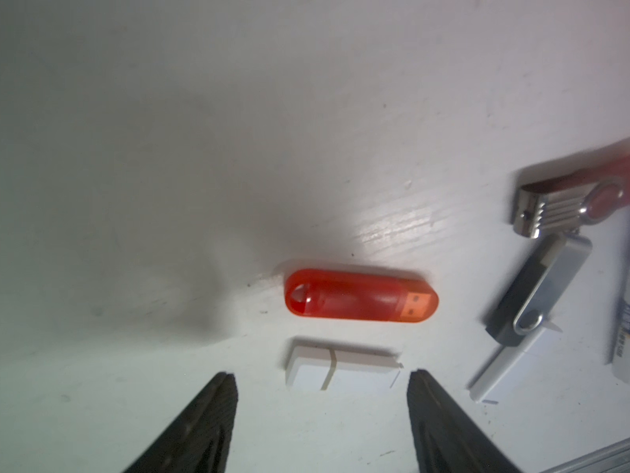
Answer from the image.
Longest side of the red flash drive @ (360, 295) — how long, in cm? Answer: around 6.4 cm
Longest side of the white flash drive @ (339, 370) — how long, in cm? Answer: around 5.5 cm
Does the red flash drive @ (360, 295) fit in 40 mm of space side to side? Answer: yes
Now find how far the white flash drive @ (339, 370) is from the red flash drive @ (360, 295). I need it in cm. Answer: I get 4.1 cm.
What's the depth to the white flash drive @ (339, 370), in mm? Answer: Around 120 mm.
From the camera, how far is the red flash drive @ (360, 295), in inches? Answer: 4.0 in, roughly.
